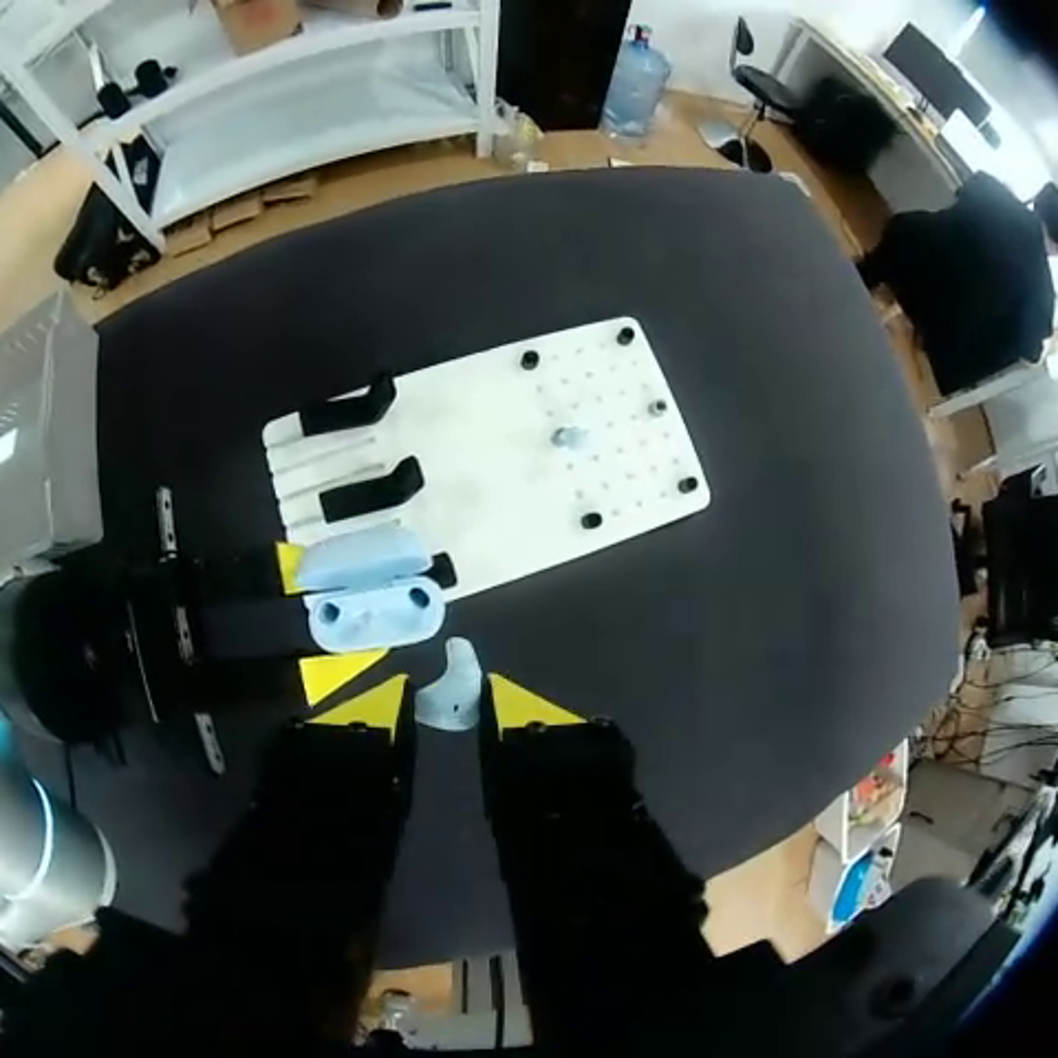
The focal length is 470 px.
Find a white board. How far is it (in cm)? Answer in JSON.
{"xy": [505, 497], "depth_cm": 31.0}
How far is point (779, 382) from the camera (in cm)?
32.9
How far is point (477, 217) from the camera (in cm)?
34.5
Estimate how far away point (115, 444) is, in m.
0.319
